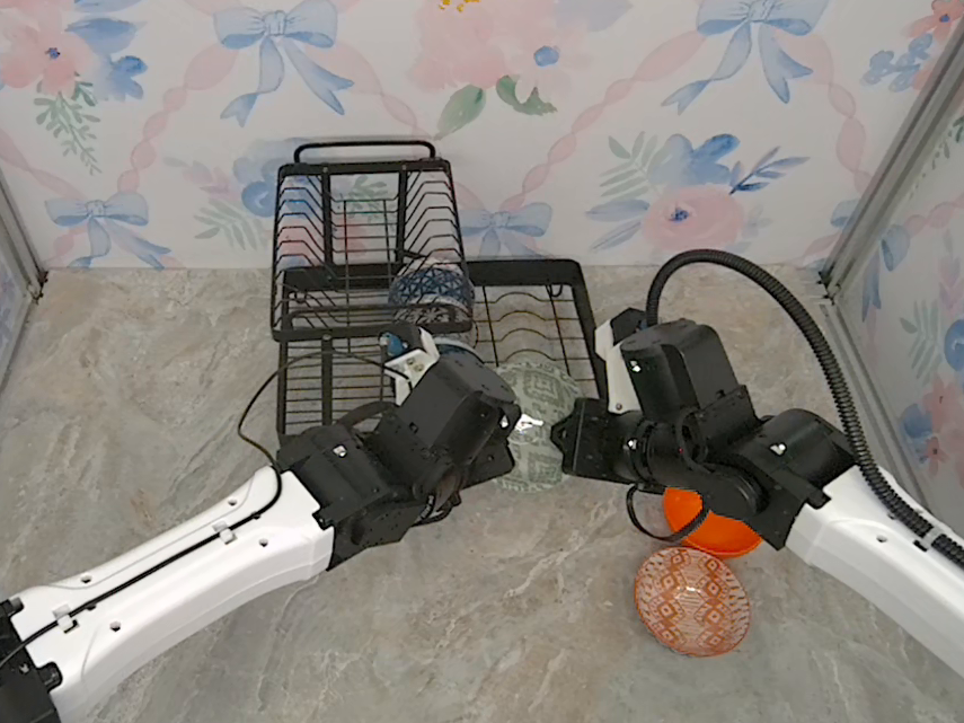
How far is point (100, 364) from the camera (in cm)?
112.6
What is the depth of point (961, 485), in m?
1.006
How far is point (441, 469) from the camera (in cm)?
58.1
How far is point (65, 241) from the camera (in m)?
1.219
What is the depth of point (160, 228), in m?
1.207
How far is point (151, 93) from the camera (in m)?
1.042
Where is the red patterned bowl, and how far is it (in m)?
(691, 601), 0.904 m
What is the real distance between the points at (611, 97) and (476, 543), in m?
0.568
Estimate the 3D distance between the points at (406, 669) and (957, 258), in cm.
81.1
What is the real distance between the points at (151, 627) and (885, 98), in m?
1.052
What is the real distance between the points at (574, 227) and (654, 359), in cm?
64.7
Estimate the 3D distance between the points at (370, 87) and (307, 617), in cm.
62.8
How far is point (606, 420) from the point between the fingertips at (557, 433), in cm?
10.3
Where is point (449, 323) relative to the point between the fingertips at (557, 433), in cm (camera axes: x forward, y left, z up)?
4.7, 9.9, 10.7
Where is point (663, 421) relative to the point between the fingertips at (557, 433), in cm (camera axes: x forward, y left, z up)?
-19.0, -3.8, 2.5
